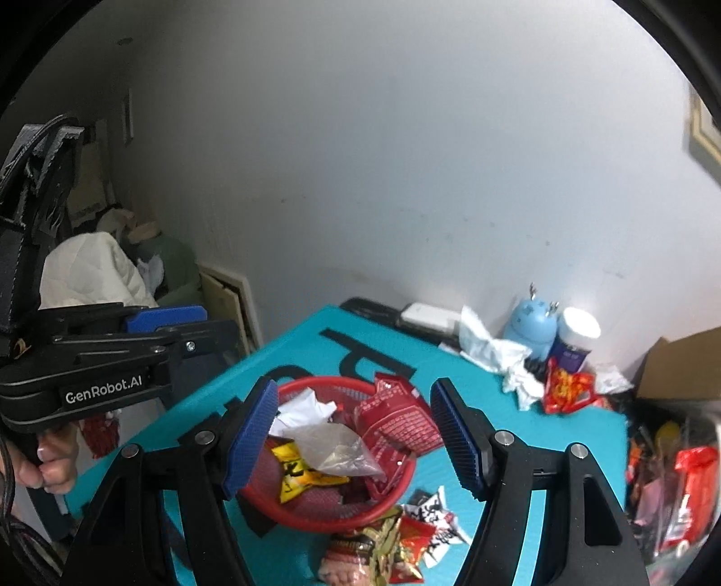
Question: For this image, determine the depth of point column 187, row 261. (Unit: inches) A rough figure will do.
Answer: approximately 40 inches

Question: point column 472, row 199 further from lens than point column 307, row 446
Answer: yes

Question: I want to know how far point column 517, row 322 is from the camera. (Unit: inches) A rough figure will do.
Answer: approximately 14 inches

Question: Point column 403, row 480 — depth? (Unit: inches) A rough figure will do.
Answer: approximately 8 inches

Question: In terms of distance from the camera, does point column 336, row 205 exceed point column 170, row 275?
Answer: no

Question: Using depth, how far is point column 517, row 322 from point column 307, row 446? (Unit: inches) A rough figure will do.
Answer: approximately 13 inches

